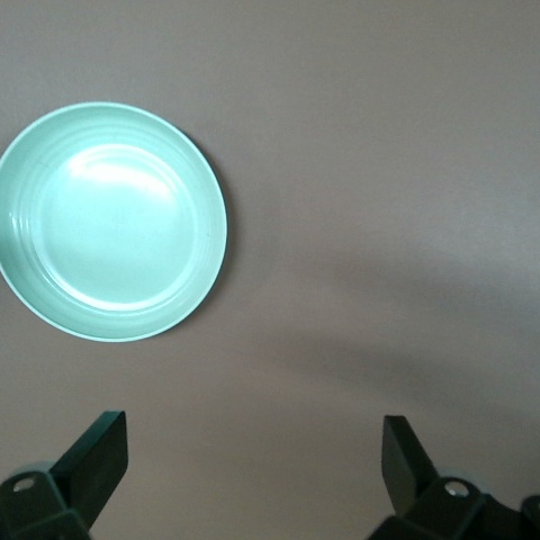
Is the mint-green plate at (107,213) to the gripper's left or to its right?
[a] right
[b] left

b

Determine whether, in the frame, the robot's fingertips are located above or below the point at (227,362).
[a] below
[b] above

a

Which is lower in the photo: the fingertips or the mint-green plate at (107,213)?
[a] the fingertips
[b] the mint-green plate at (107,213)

a

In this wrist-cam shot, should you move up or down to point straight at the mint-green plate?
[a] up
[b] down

a

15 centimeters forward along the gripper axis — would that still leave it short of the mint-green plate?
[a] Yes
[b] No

a

